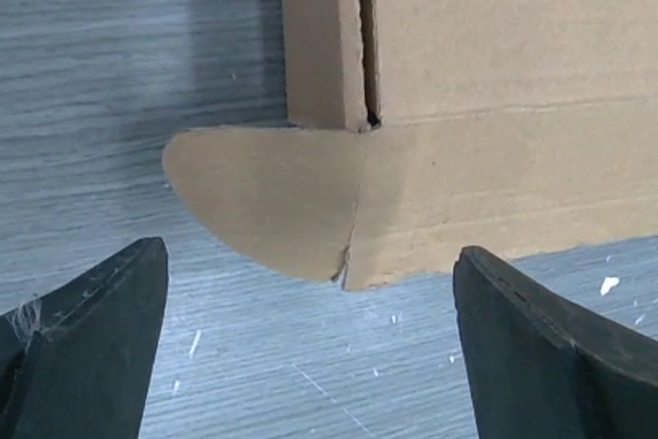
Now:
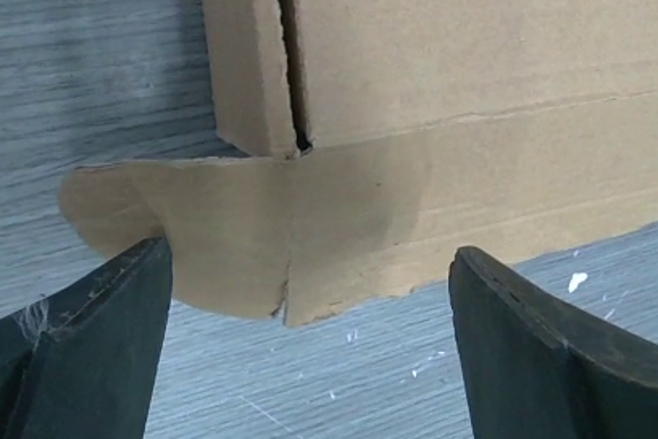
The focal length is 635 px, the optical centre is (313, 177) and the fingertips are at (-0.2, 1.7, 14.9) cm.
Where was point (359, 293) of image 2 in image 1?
[409, 265]
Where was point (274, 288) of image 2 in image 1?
[337, 252]
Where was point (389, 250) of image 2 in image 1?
[438, 228]
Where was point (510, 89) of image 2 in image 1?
[552, 86]
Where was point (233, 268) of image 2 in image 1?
[302, 231]
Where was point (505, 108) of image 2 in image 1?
[547, 103]
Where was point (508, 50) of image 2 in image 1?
[551, 52]
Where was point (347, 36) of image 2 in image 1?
[414, 31]
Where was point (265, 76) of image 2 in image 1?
[344, 61]
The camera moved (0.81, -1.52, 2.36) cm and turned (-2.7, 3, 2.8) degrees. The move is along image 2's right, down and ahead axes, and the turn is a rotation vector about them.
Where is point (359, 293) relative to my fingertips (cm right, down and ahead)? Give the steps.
In image 1: (409, 265)
Lens distortion: small
With the camera's turn undone = (409, 265) rotated by (2.7, -3, -2.8) degrees = (378, 230)
Parallax in y = 230 - 293 = -63 px
Pixels from centre = 230 - 177 = 53 px
Depth = (focal length × move down - pixels from centre × move ahead) / parallax = (635 × (-1.52) - 53 × 2.36) / (-63) = (-965.2 - 125.08) / (-63) = -1090.28 / (-63) = 17.3 cm
Right of the camera = (x - centre x) × depth / focal length = (359 - 313) × 17.3 / 635 = 1.3 cm
Down from the camera = (y - centre y) × depth / focal length = (293 - 177) × 17.3 / 635 = 3.2 cm
From the fingertips = (right, down, depth) - fingertips = (1.3, 3.2, 17.3) - (-0.2, 1.7, 14.9) = (1.5, 1.5, 2.4) cm
Is that point where the fingertips would close? no
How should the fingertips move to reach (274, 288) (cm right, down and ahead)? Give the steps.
In image 1: (337, 252)
Lens distortion: small
With the camera's turn undone = (337, 252) rotated by (2.7, -3, -2.8) degrees = (307, 221)
Parallax in y = 221 - 288 = -67 px
Pixels from centre = 221 - 177 = 44 px
Depth = (focal length × move down - pixels from centre × move ahead) / parallax = (635 × (-1.52) - 44 × 2.36) / (-67) = (-965.2 - 103.84) / (-67) = -1069.04 / (-67) = 16.0 cm
Right of the camera = (x - centre x) × depth / focal length = (274 - 313) × 16.0 / 635 = -1.0 cm
Down from the camera = (y - centre y) × depth / focal length = (288 - 177) × 16.0 / 635 = 2.8 cm
From the fingertips = (right, down, depth) - fingertips = (-1.0, 2.8, 16.0) - (-0.2, 1.7, 14.9) = (-0.8, 1.1, 1.1) cm
Is that point where the fingertips would close? maybe
